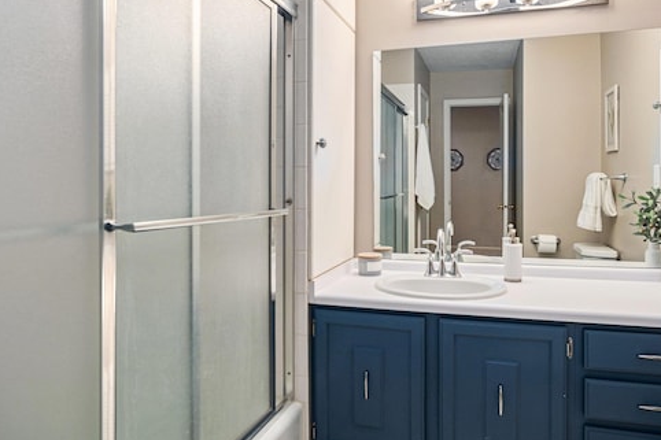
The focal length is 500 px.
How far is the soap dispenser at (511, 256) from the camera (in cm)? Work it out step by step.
Edges: (512, 223), (512, 282)
Physical span ≈ 25.8 cm
Span in the image = 282 - 223 = 59 px
Depth = focal length * physical span / span in the image = 500 * 25.8 / 59 = 218.6 cm
